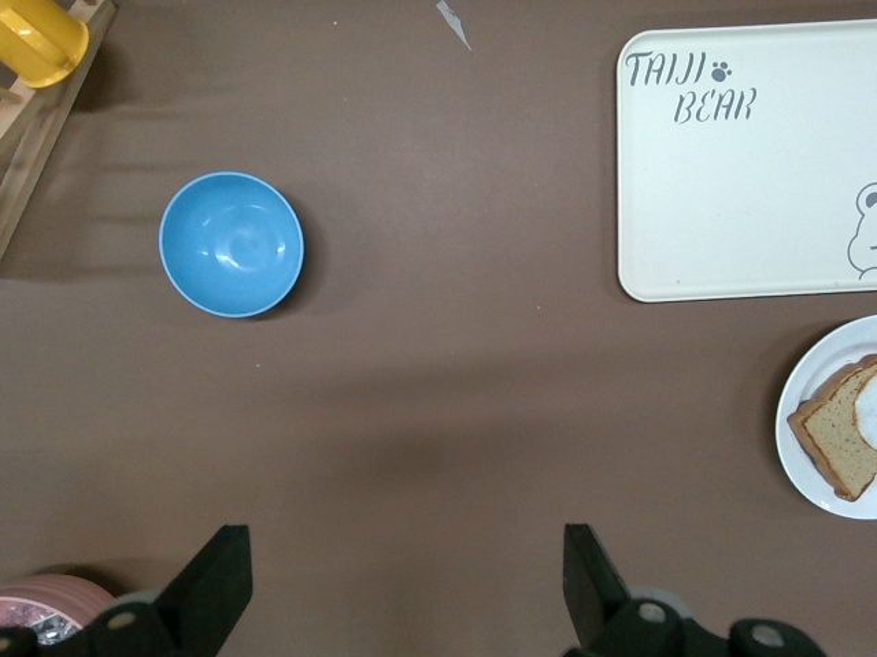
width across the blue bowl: 5.2 inches
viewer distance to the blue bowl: 20.7 inches
